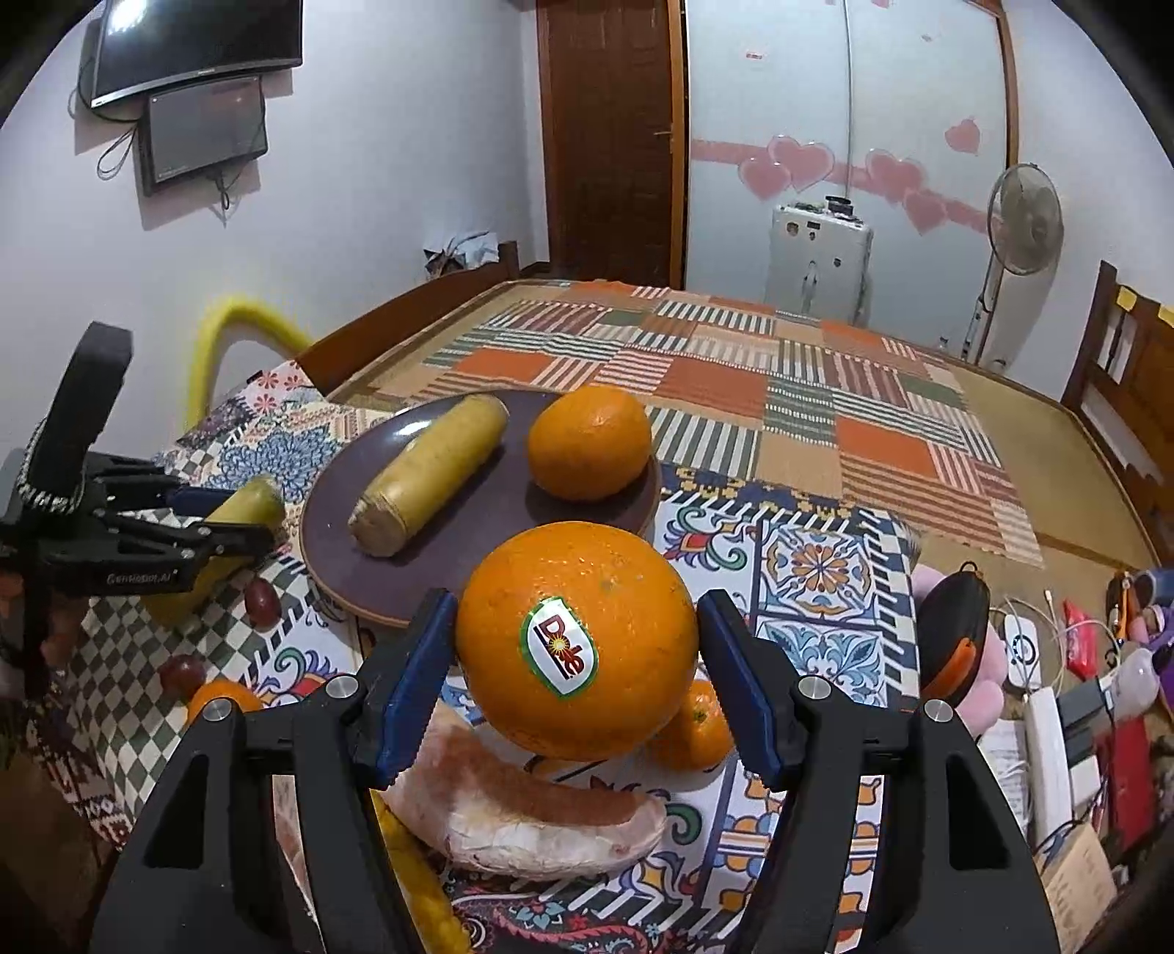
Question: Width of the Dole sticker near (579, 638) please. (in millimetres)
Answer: roughly 15 millimetres

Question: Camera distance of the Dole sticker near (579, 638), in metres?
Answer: roughly 0.092 metres

